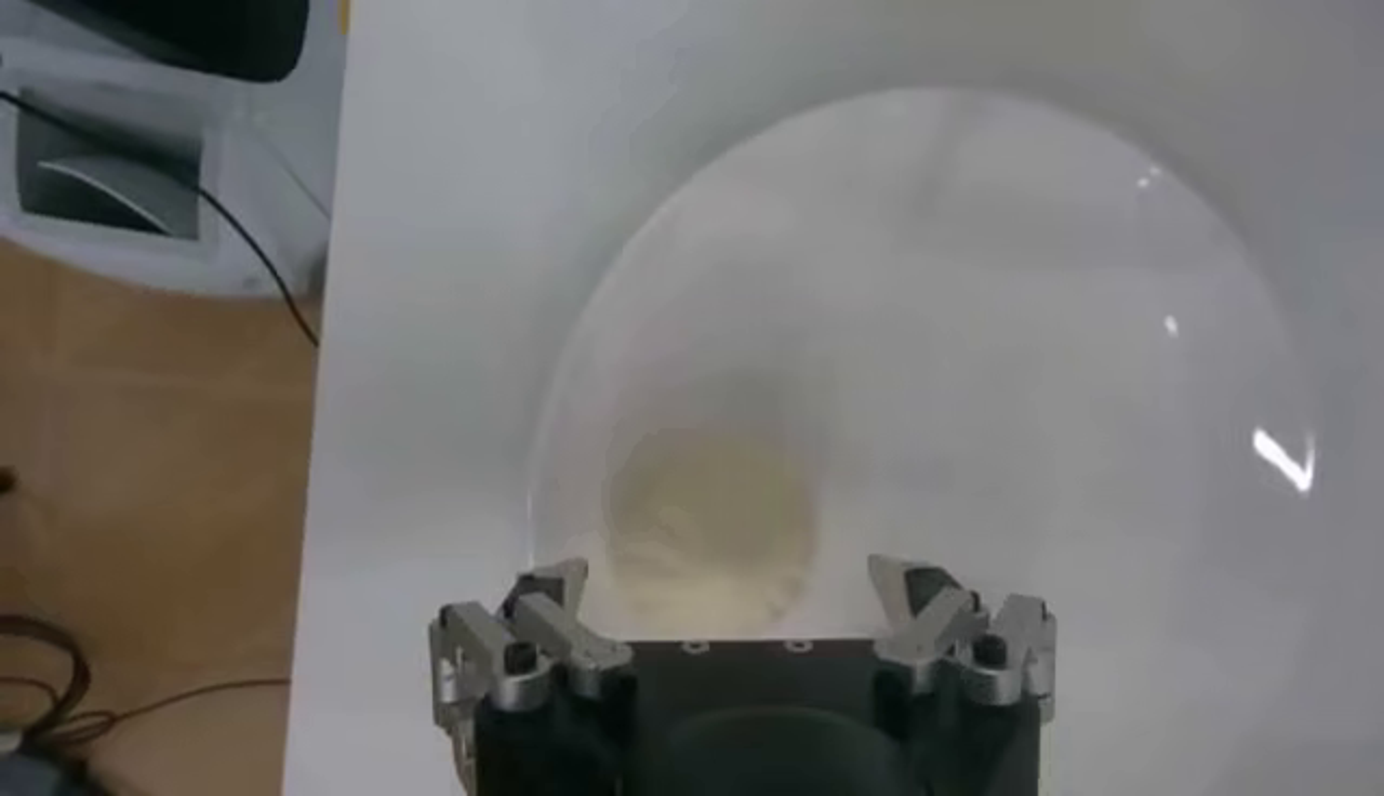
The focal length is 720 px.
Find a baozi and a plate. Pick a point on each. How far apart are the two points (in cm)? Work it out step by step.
Baozi: pixel (712, 513), depth ≈ 27.3 cm
Plate: pixel (1039, 325), depth ≈ 27.9 cm
Offset across the image ≈ 14.7 cm
Depth offset = 27.9 - 27.3 = 0.6 cm
Total distance = √(offset across the image² + depth offset²) = √(14.7² + 0.6²) = 14.7 cm
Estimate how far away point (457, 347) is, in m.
0.268
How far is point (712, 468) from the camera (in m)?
0.272
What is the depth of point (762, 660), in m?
0.155
